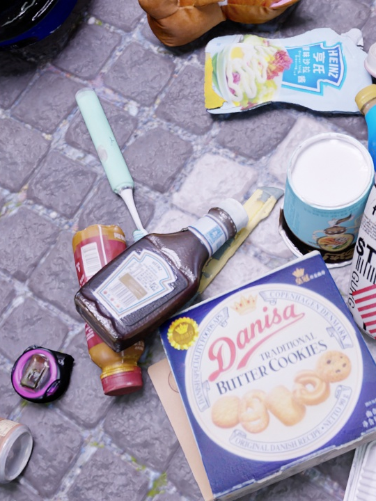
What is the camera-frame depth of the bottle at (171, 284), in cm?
64.0
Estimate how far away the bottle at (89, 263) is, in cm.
66.6
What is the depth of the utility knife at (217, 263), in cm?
69.2
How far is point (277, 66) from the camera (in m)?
0.719
